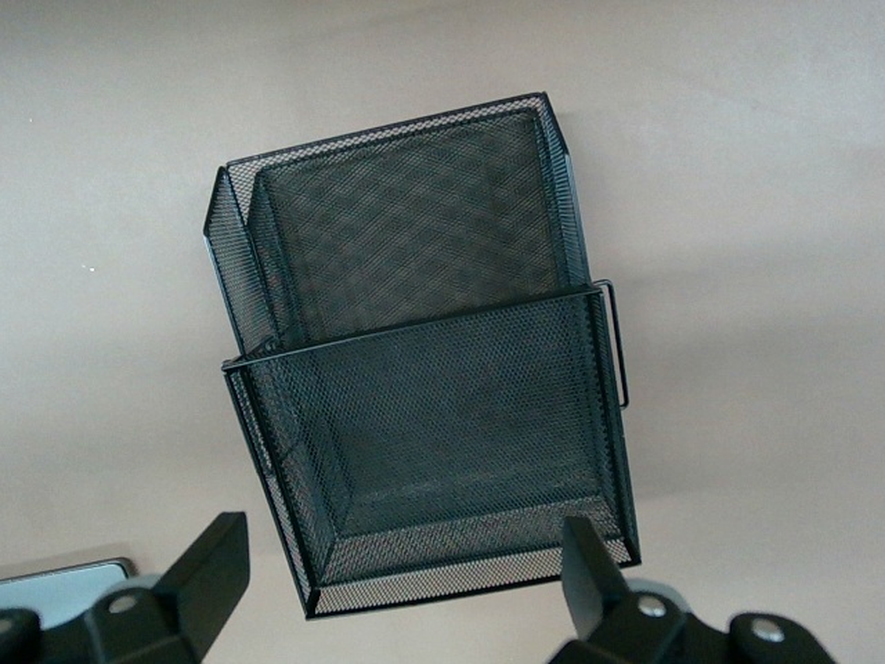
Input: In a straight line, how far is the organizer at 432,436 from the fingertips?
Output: Approximately 13.6 inches.
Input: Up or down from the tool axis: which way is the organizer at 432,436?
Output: Down.
